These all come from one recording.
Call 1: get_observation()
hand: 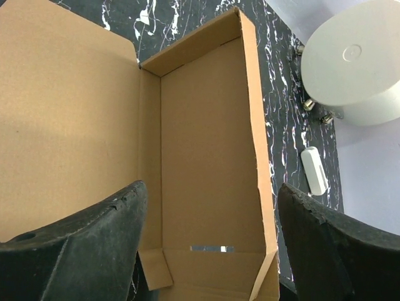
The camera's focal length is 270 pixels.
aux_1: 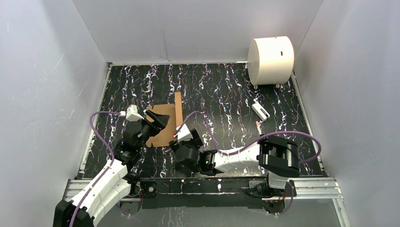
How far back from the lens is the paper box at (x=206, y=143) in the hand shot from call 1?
25.6 centimeters
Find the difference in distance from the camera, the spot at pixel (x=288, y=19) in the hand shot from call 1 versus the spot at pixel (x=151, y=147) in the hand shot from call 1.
36.8 centimeters
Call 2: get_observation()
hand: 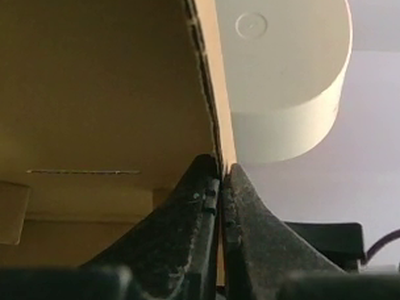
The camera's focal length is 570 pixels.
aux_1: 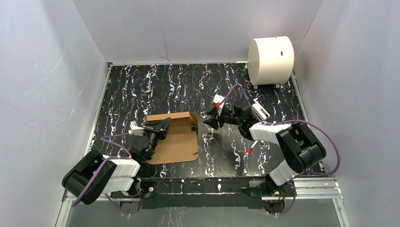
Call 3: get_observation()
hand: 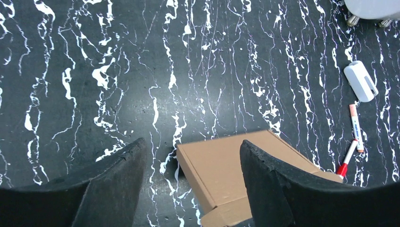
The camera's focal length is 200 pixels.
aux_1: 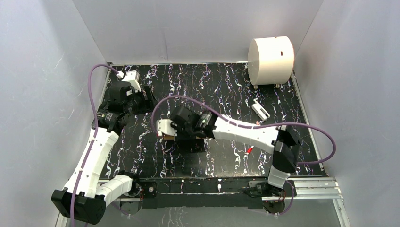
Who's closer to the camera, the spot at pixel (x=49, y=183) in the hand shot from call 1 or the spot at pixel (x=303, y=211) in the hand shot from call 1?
the spot at pixel (x=303, y=211) in the hand shot from call 1
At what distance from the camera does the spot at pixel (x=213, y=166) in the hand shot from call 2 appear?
14.1 centimeters
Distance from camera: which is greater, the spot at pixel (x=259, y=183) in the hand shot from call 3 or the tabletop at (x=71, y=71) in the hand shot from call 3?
the tabletop at (x=71, y=71) in the hand shot from call 3
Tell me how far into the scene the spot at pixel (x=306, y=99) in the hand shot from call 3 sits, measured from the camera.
48.2 centimeters
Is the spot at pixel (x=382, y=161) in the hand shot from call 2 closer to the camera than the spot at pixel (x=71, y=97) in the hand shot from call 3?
no
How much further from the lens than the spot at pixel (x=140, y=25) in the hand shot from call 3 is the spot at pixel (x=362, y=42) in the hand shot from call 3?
17.5 centimeters
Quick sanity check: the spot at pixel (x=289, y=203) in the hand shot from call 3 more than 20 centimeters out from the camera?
no
